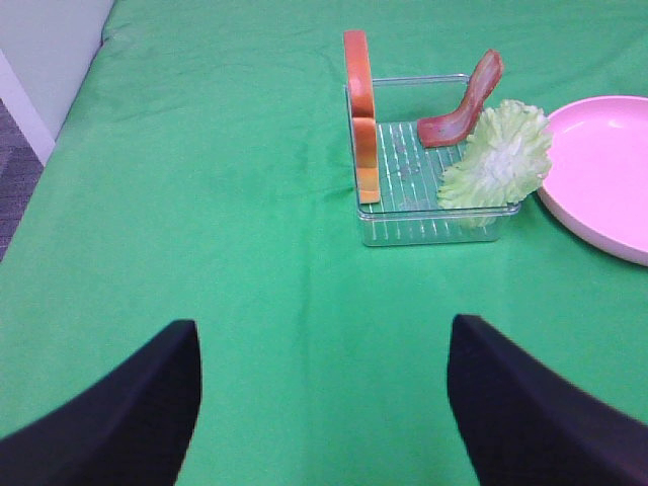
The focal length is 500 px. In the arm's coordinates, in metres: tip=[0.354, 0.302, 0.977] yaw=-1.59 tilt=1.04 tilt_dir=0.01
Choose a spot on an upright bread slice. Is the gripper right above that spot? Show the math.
Upright bread slice: pixel (360, 111)
Spot straight below the gripper: below the picture
Gap right in the picture ≈ 0.029 m
Gap up in the picture ≈ 0.270 m
Picture right, in the arm's axes = (cos(yaw), sin(yaw)) = (cos(-1.59), sin(-1.59)) = (-0.019, -1.000)
Picture up, in the arm's axes = (-sin(yaw), cos(yaw)) = (1.000, -0.019)
Move = gap right * picture right + gap up * picture up = 0.029 * (-0.019, -1.000) + 0.270 * (1.000, -0.019) = (0.269, -0.034) m
New position = tip + move = (0.354, 0.302) + (0.269, -0.034) = (0.623, 0.268) m
Length of the move = sqrt(0.269^2 + (-0.034)^2) = 0.271 m
Lined up (within 0.02 m)? 0.271 >= 0.02, so no
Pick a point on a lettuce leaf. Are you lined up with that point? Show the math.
Lettuce leaf: pixel (502, 158)
Spot straight below the gripper: below the picture
Gap right in the picture ≈ 0.155 m
Gap up in the picture ≈ 0.267 m
Picture right, in the arm's axes = (cos(yaw), sin(yaw)) = (cos(-1.59), sin(-1.59)) = (-0.019, -1.000)
Picture up, in the arm's axes = (-sin(yaw), cos(yaw)) = (1.000, -0.019)
Move = gap right * picture right + gap up * picture up = 0.155 * (-0.019, -1.000) + 0.267 * (1.000, -0.019) = (0.264, -0.160) m
New position = tip + move = (0.354, 0.302) + (0.264, -0.160) = (0.618, 0.142) m
Length of the move = sqrt(0.264^2 + (-0.160)^2) = 0.309 m
Lined up (within 0.02 m)? 0.309 >= 0.02, so no
